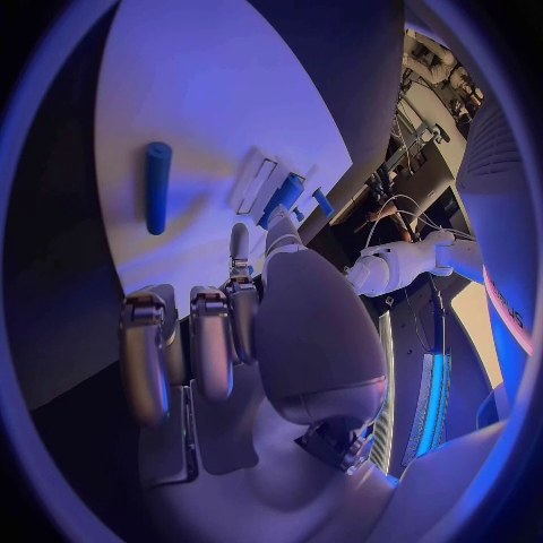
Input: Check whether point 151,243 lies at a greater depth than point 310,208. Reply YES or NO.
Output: NO.
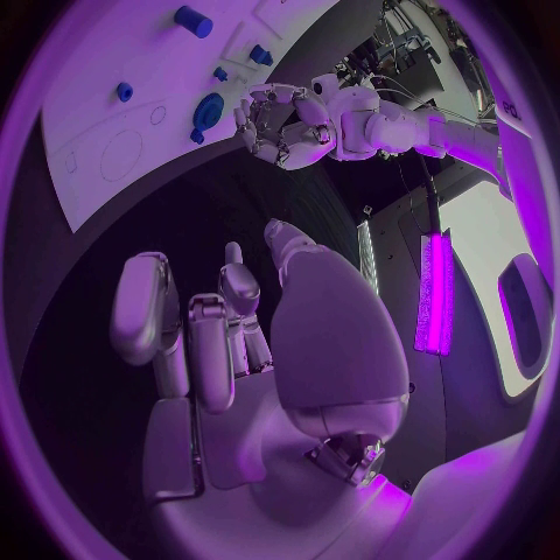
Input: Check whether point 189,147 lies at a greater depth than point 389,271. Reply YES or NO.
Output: NO.
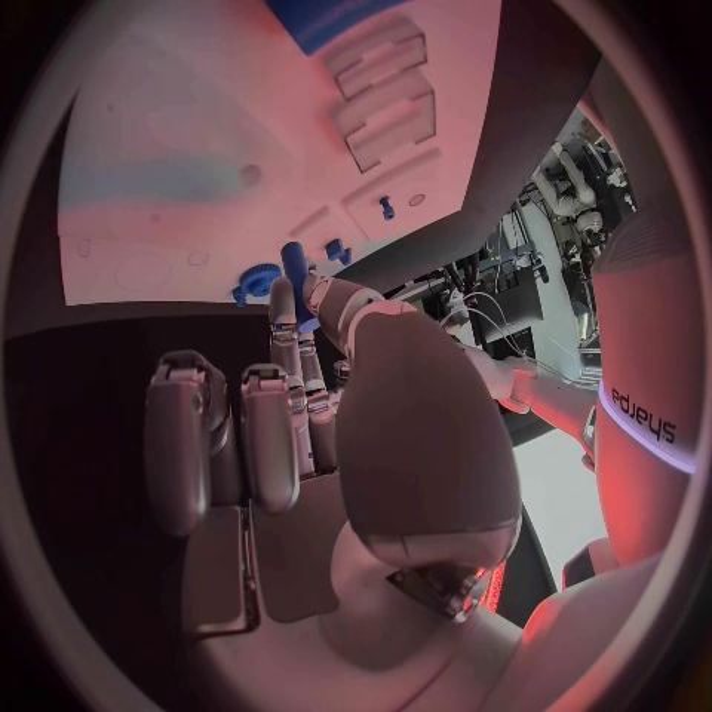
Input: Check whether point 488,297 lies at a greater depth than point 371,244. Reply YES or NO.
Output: YES.
